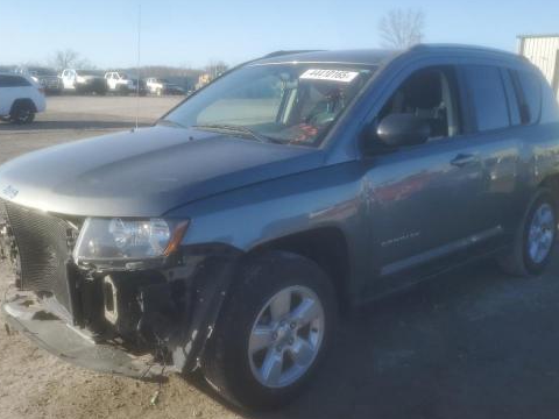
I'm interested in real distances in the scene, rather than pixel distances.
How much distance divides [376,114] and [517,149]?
1725 mm

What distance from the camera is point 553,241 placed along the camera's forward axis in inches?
232

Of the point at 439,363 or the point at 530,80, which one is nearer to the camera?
the point at 439,363

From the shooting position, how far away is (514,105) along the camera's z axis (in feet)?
17.0

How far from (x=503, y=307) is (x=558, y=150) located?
62.3 inches

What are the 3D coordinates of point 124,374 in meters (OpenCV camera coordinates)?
(-0.71, 0.76, 2.93)

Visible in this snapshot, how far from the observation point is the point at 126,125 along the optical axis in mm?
22030

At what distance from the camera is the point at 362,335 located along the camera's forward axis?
14.4ft

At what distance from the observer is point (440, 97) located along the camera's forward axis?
4.48m

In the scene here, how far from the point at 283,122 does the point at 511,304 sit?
8.01 ft

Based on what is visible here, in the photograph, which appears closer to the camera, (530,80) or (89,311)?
(89,311)

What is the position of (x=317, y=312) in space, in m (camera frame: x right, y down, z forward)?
(0.21, 0.56, 3.49)

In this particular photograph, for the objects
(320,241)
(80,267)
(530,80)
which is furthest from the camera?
(530,80)

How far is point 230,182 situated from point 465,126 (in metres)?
2.19

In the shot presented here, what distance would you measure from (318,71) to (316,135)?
773 mm

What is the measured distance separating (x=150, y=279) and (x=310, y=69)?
2088 mm

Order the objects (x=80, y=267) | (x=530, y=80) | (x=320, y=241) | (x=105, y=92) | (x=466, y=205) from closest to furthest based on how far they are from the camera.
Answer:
1. (x=80, y=267)
2. (x=320, y=241)
3. (x=466, y=205)
4. (x=530, y=80)
5. (x=105, y=92)

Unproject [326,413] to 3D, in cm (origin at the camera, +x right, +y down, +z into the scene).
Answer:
(25, 109, 340)

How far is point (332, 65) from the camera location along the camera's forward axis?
423 centimetres

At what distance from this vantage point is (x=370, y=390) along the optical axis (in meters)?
3.64

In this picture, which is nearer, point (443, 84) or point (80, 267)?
point (80, 267)

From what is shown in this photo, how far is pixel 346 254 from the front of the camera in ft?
11.9

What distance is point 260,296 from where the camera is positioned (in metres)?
3.10
